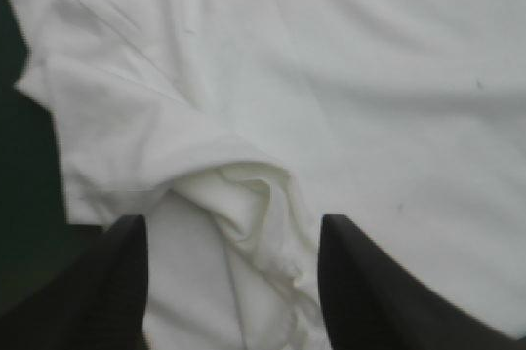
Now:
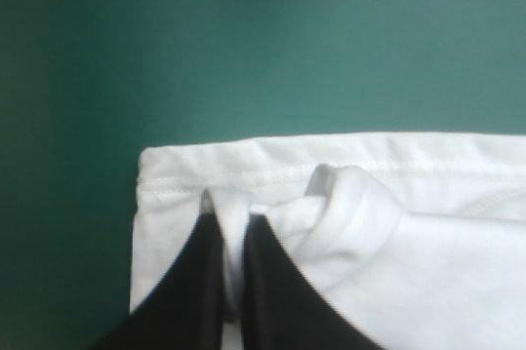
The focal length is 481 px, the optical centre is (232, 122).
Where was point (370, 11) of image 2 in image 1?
out of view
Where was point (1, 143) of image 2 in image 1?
out of view
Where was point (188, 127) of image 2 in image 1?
out of view
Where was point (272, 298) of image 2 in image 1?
on the gripper
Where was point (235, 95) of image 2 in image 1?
out of view
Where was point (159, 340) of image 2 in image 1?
on the gripper
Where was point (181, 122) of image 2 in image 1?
out of view
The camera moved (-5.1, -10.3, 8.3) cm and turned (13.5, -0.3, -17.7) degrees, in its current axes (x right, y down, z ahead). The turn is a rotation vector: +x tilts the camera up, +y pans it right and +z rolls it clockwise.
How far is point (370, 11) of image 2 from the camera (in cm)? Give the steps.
In image 1: out of view, so can't triangulate
Depth by eye ≈ 25.6 cm
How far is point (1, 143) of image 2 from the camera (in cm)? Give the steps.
In image 1: out of view, so can't triangulate
Depth by eye ≈ 22.0 cm
